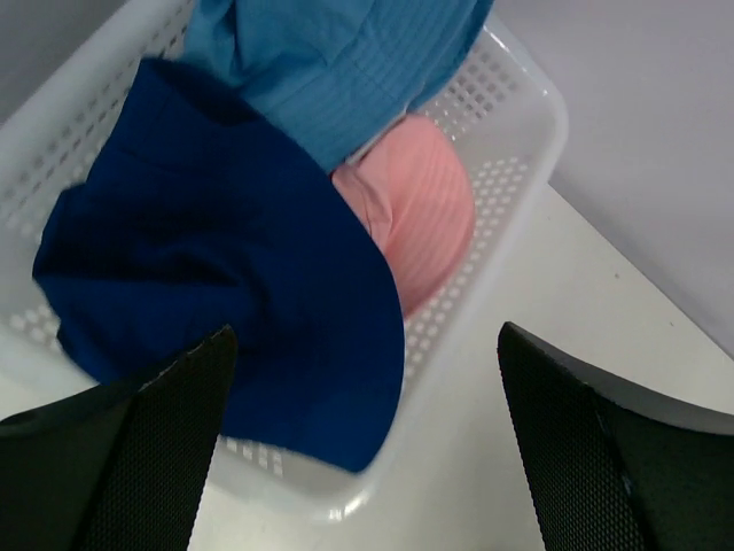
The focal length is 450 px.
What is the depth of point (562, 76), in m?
0.354
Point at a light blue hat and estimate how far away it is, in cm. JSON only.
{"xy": [329, 68], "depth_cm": 27.8}
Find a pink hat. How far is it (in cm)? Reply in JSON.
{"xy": [408, 189], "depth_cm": 31.5}
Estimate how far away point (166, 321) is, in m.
0.245
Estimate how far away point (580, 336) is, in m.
0.473
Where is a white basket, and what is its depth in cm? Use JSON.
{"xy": [502, 115], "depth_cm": 35.5}
